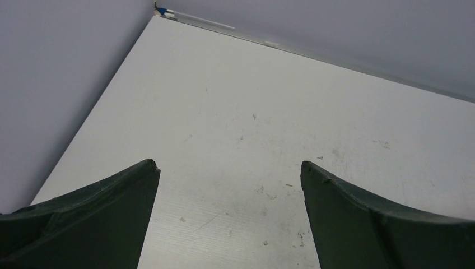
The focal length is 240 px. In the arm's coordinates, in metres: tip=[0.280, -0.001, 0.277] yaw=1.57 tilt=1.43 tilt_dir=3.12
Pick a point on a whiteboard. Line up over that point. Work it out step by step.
Whiteboard: at (220, 106)
Going straight down, the gripper lands at: (205, 236)
Gap right in the picture ≈ 0.011 m
Gap up in the picture ≈ 0.255 m
Picture right, in the arm's axes = (cos(yaw), sin(yaw)) = (cos(1.57), sin(1.57)) = (0.001, 1.000)
Picture up, in the arm's axes = (-sin(yaw), cos(yaw)) = (-1.000, 0.001)
Move = gap right * picture right + gap up * picture up = 0.011 * (0.001, 1.000) + 0.255 * (-1.000, 0.001) = (-0.255, 0.011) m
Goal = tip + move = (0.280, -0.001) + (-0.255, 0.011) = (0.025, 0.010) m
Distance to move = sqrt((-0.255)^2 + 0.011^2) = 0.255 m
Already lined up (within 0.02 m)? 0.255 >= 0.02, so no
